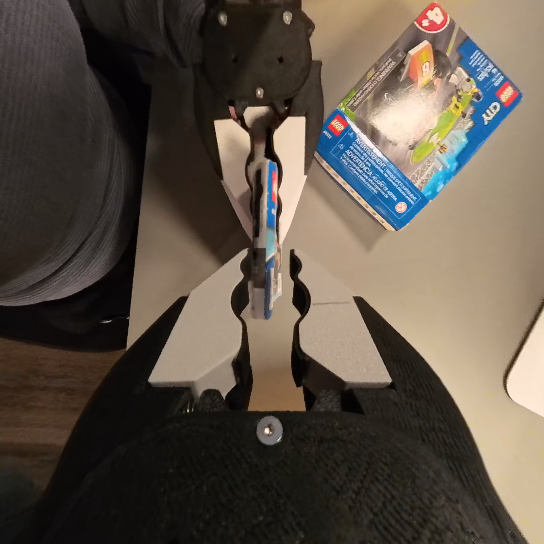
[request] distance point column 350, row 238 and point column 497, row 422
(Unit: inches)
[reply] around 12.4 in
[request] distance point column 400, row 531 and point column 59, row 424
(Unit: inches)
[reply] around 54.3 in
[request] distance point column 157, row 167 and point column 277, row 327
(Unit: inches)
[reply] around 9.4 in
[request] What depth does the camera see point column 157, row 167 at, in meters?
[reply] around 0.268 m
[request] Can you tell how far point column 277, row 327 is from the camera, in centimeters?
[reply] around 28.3 cm
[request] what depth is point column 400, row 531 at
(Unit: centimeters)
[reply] around 3.8 cm
